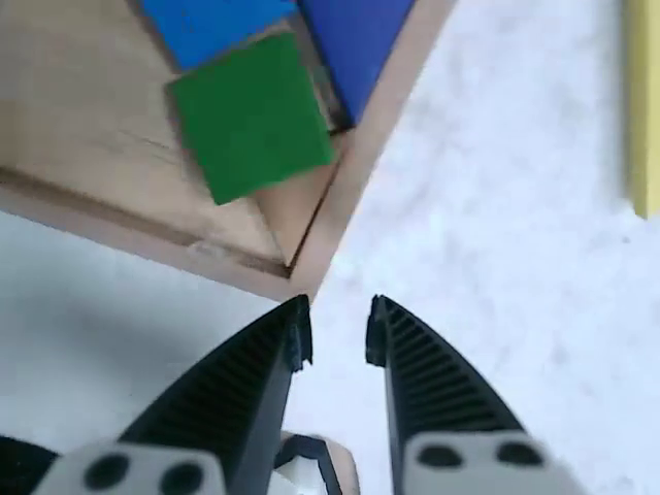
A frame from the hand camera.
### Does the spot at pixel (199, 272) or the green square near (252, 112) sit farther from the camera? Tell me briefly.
The spot at pixel (199, 272) is farther.

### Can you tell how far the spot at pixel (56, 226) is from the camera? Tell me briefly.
Close to 5.8in.

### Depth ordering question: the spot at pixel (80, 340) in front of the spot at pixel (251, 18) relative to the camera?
No

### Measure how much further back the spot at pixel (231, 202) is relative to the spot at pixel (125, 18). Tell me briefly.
It's 1.0in farther away.

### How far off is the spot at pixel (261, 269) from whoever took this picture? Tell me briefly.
That's 6.0in.

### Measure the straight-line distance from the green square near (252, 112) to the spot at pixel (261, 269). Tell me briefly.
approx 2.0in

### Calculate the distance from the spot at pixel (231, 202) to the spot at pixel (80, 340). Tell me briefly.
About 3.5in apart.

